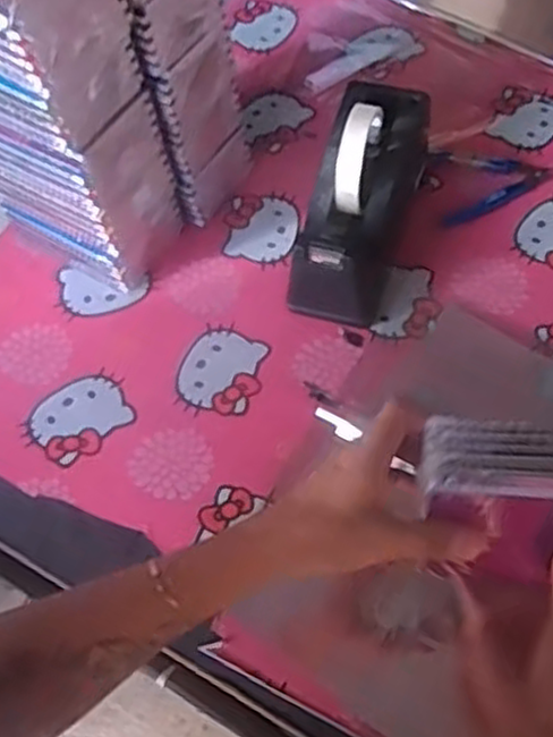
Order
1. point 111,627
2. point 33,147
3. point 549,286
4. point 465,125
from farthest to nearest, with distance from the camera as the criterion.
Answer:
point 465,125
point 549,286
point 33,147
point 111,627

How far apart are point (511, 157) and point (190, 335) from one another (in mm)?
363

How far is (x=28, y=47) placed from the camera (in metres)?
0.527

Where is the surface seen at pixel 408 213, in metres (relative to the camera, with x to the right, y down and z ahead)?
(0.126, -0.146, 0.763)

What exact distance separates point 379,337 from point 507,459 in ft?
0.883

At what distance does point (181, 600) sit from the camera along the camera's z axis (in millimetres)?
447

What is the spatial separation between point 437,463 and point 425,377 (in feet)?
0.755

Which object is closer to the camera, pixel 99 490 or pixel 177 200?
pixel 99 490

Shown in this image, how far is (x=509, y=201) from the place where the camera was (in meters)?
0.759

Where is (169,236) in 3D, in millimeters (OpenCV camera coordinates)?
(-99, -123, 769)

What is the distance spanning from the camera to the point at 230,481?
0.643 m

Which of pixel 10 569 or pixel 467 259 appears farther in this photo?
pixel 467 259

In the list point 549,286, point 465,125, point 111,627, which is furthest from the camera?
point 465,125

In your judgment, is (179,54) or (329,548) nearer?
(329,548)

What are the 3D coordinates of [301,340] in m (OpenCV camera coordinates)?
(0.023, -0.024, 0.703)

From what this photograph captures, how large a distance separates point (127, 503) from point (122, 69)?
32.7 centimetres

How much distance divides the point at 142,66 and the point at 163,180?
115mm

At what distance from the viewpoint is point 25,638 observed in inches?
16.81

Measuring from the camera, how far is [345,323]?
0.705 m

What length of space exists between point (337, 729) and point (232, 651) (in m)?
0.092

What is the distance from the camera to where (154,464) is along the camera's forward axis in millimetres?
659

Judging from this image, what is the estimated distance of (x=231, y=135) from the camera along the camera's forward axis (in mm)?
766

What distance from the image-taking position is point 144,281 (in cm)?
75.8
